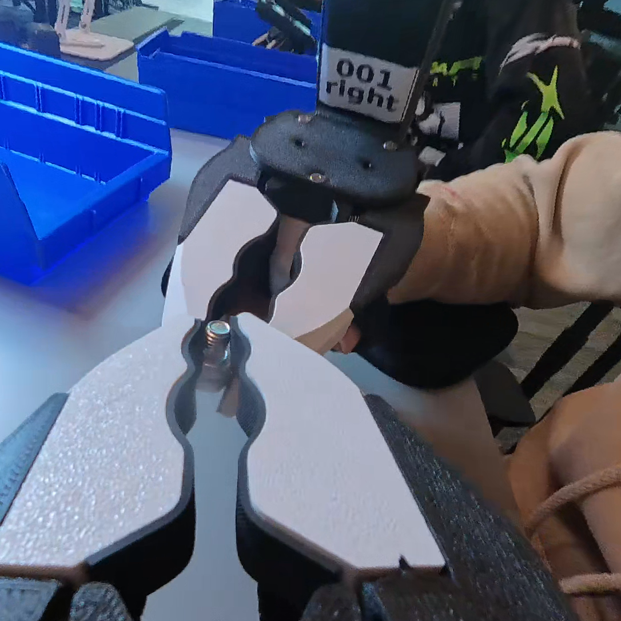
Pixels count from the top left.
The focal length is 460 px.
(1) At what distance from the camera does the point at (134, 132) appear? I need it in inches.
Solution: 17.5
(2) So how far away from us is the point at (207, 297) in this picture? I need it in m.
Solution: 0.155
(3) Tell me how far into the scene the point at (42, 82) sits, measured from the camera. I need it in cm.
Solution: 43.8
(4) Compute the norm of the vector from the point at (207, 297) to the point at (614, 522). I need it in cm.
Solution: 23.5
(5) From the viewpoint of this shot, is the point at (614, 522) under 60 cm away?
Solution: Yep.
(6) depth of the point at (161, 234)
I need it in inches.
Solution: 16.9
